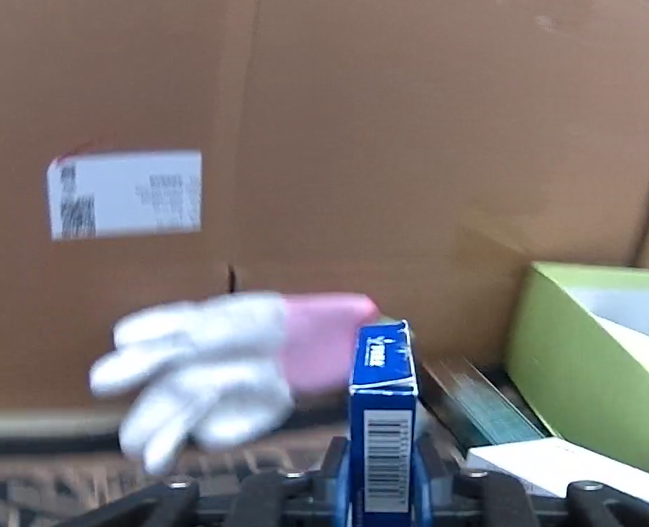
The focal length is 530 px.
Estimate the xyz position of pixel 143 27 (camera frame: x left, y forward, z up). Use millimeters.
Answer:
(87, 222, 113)

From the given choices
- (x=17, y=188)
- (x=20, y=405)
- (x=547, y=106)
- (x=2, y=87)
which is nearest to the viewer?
(x=2, y=87)

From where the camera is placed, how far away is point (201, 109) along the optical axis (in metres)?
0.248

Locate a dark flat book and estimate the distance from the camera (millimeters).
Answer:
(476,404), 288 millimeters

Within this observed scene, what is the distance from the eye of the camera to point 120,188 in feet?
0.823

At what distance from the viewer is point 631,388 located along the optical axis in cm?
23.5

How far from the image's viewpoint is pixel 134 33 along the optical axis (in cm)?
22.2

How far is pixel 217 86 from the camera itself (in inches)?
9.67

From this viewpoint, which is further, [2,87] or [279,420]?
[279,420]

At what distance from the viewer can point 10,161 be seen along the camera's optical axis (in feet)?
0.741

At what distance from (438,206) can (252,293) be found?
12.3 cm

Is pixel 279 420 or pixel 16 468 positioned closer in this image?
pixel 16 468

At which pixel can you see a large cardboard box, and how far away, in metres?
(376, 113), 0.277 metres

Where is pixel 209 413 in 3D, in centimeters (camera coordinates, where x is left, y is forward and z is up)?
(6.3, 26.7, -7.8)

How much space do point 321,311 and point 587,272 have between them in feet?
0.630

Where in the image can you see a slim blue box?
[381,428]

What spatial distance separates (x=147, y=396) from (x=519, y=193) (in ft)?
0.848

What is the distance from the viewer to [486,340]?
1.218ft

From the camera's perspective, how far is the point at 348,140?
279mm

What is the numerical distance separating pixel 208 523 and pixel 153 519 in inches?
0.48
